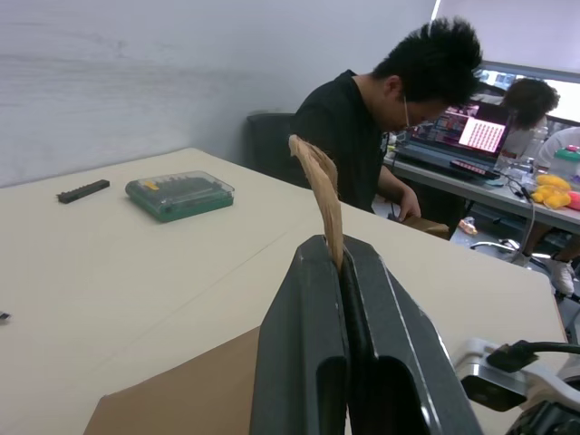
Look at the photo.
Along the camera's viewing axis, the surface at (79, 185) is 65.6 cm out.
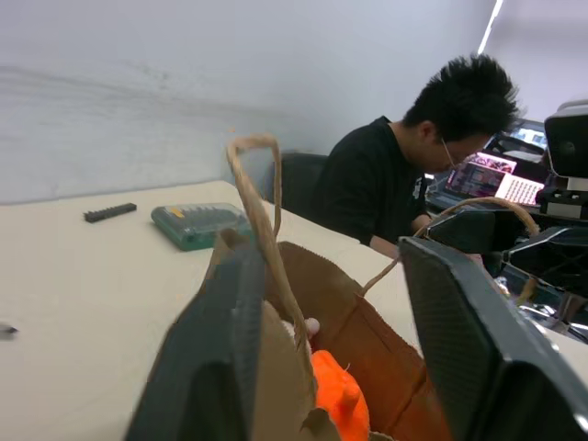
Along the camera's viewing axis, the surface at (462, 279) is 7.1 cm out.
